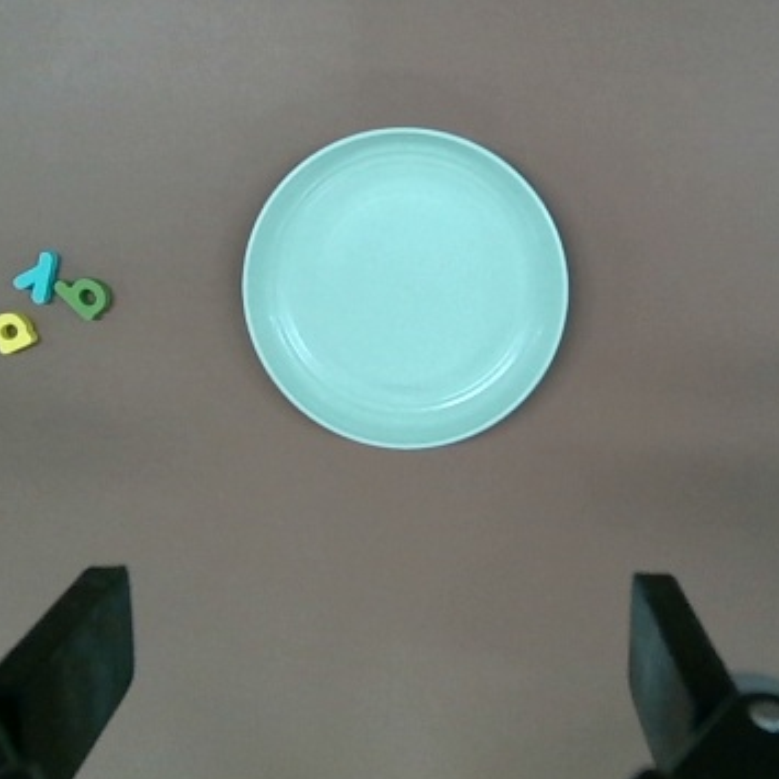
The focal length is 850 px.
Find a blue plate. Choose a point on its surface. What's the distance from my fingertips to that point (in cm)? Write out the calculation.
Where the fingertips would meet: at (388, 591), depth ≈ 16.4 cm
Blue plate: at (407, 290), depth ≈ 53.9 cm
Forward = object depth − fingertip depth = 53.9 − 16.4 = 37.5 cm
Right of the fingertips ≈ -1.3 cm
Down from the fingertips ≈ -5.4 cm
Total distance = √(forward² + right² + down²) = √(37.5² + (-1.3)² + (-5.4)²) = 37.9 cm
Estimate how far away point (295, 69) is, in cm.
52.5
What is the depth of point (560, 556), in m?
0.566
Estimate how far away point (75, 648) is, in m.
0.126
